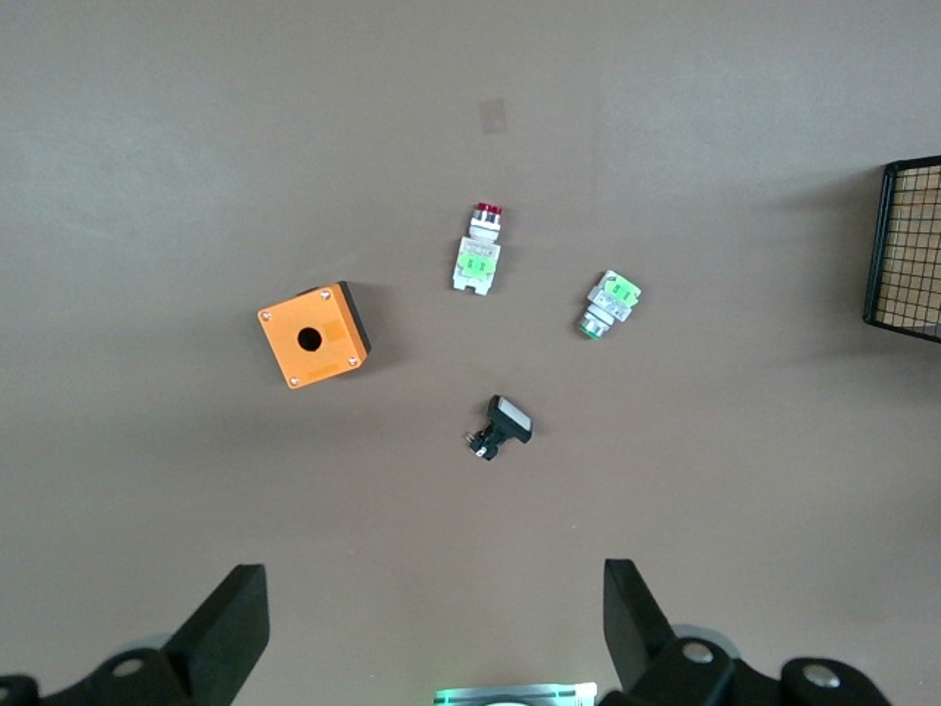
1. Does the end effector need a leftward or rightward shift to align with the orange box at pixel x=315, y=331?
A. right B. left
B
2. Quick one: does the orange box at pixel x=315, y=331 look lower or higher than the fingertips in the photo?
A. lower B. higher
B
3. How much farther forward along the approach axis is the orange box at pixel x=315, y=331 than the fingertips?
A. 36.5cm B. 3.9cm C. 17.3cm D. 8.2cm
A
